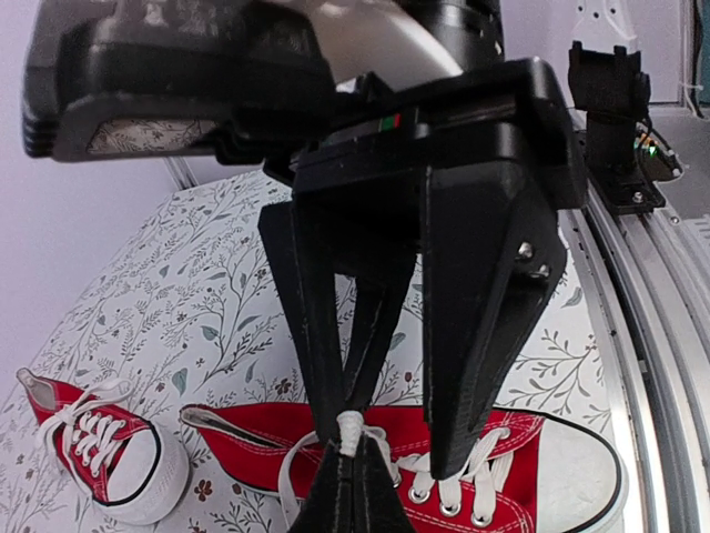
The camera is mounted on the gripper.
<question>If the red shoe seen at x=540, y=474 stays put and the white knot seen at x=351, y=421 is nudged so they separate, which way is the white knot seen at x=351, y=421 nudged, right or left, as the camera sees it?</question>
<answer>left</answer>
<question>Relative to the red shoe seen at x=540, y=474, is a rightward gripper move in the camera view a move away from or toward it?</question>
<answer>toward</answer>
